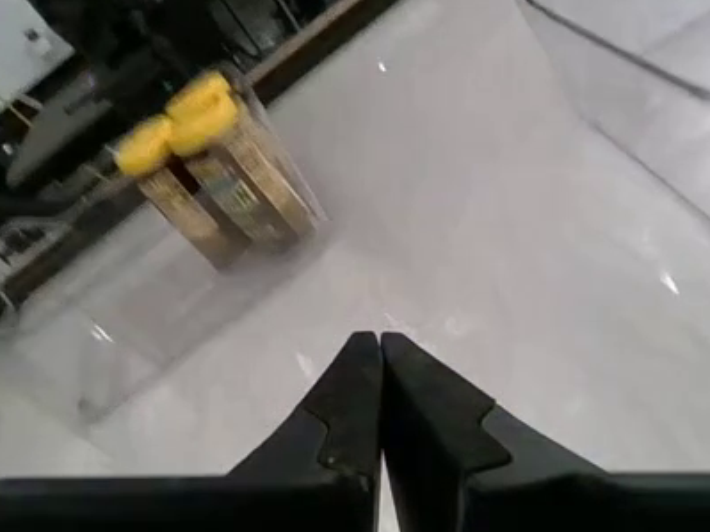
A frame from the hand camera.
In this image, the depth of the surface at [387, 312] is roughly 309 millimetres.
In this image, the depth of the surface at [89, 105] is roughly 1002 millimetres.
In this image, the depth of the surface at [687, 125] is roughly 285 millimetres.
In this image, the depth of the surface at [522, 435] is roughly 68 millimetres.
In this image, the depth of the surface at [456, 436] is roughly 67 millimetres.
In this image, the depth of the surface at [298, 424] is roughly 69 millimetres.
